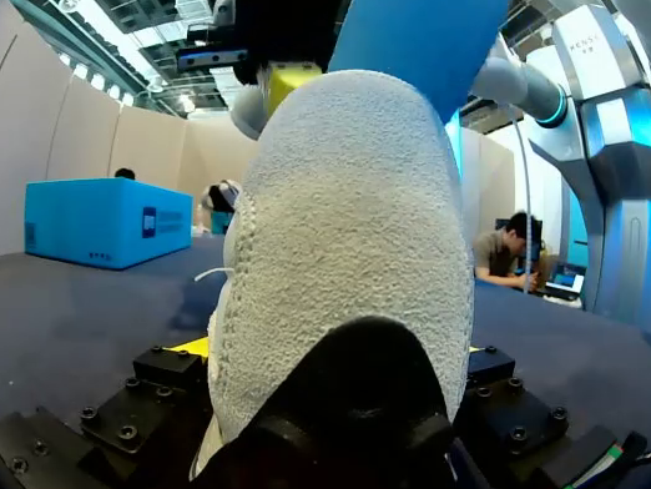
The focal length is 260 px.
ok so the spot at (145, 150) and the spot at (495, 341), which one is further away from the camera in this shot The spot at (145, 150)
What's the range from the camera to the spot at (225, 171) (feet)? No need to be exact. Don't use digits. Eight feet
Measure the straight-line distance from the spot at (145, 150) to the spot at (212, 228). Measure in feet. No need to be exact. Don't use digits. Four feet
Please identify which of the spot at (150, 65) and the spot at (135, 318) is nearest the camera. The spot at (135, 318)
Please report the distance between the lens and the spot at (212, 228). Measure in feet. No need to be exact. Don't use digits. Six feet
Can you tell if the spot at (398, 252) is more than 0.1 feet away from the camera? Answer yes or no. Yes
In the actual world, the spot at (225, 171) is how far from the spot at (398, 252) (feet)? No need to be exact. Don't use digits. Nine feet
